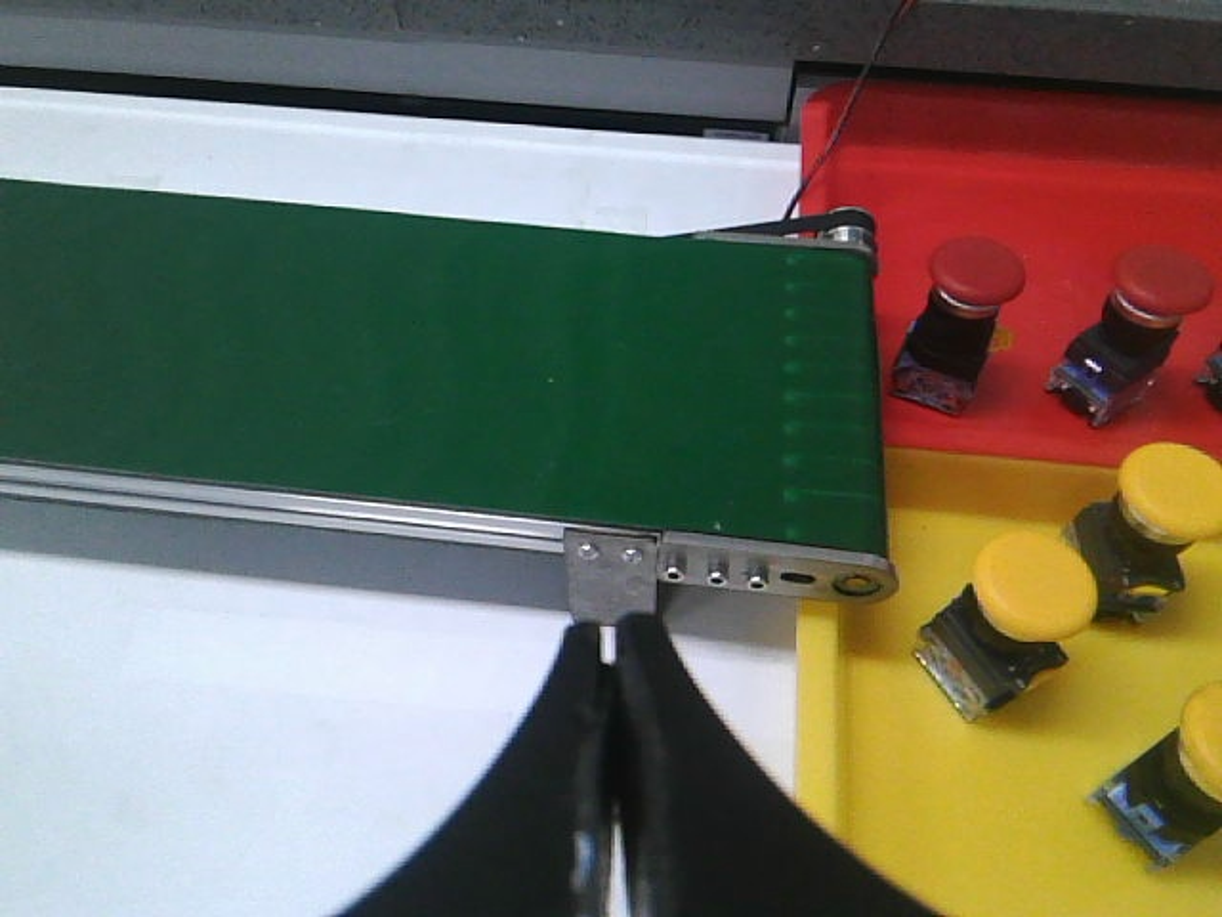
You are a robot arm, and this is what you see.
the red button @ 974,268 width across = 36 millimeters.
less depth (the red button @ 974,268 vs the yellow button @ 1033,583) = The yellow button.
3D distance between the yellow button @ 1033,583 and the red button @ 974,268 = 142 millimeters.
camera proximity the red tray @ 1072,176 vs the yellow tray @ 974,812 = The yellow tray.
